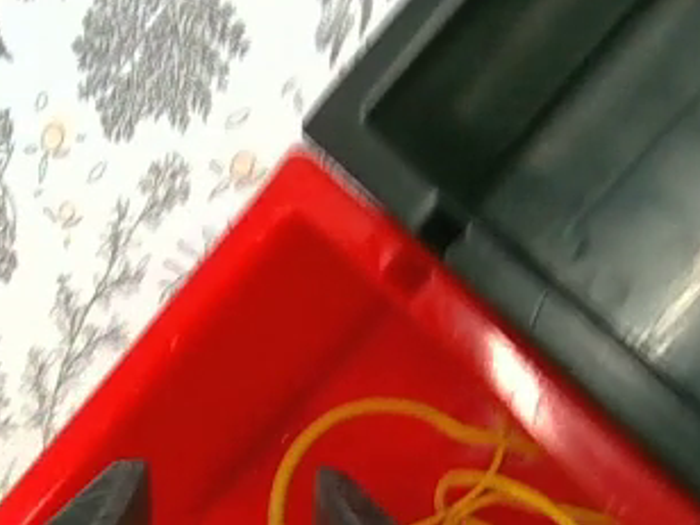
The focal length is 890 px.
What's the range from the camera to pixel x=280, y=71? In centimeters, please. 26.5 centimetres
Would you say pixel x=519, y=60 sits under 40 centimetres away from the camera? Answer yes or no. Yes
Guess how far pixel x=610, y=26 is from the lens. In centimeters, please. 22.1 centimetres
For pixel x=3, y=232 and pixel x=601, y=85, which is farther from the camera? Pixel x=3, y=232
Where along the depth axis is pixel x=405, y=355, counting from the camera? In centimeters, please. 23.7 centimetres
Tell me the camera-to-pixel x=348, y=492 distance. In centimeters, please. 12.4 centimetres
